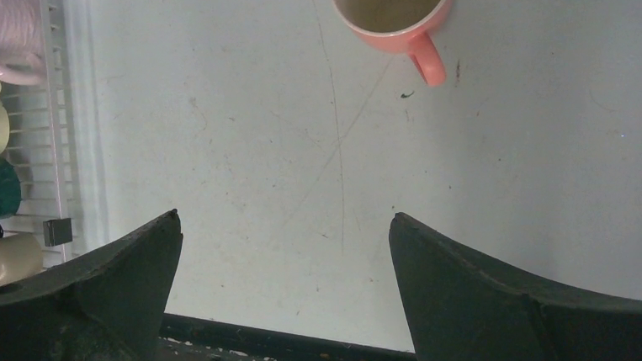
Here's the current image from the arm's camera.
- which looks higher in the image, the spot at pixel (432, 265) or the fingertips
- In the image, the fingertips appear higher than the spot at pixel (432, 265).
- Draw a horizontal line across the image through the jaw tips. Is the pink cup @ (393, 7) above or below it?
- The pink cup @ (393, 7) appears above the jaw tips in the image.
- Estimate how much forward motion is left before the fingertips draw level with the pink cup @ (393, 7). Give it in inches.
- 9.6 in.
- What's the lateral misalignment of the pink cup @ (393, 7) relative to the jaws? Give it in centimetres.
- That's 9.7 cm right.
